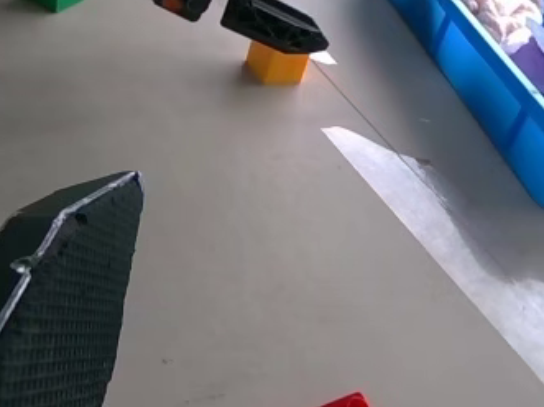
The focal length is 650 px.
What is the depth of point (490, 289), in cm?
34.2
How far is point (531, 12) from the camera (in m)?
0.561
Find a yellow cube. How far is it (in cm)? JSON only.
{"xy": [275, 68], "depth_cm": 42.7}
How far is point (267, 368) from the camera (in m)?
0.269
